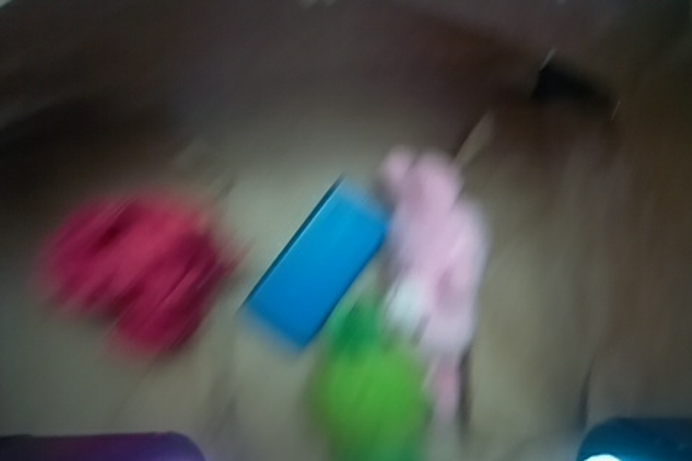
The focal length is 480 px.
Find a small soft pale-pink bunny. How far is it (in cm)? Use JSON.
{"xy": [435, 253], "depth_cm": 18.5}
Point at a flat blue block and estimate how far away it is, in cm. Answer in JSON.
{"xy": [314, 263], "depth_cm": 19.5}
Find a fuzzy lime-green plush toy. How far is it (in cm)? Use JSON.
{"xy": [364, 410], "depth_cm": 18.1}
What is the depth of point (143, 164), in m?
0.20
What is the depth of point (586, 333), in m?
0.22
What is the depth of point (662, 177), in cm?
22.5
